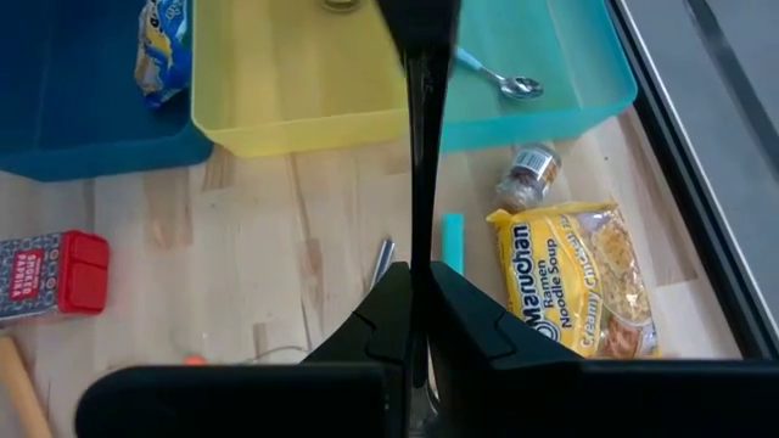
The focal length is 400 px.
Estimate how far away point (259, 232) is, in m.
0.358
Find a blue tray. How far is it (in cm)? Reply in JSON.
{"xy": [73, 110], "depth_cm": 39.0}
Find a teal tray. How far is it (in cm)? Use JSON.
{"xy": [584, 73], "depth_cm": 41.0}
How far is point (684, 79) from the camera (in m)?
1.440
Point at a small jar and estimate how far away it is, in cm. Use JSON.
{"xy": [527, 177], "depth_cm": 34.1}
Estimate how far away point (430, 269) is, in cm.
10.2
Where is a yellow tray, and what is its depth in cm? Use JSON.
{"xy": [292, 84], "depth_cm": 40.4}
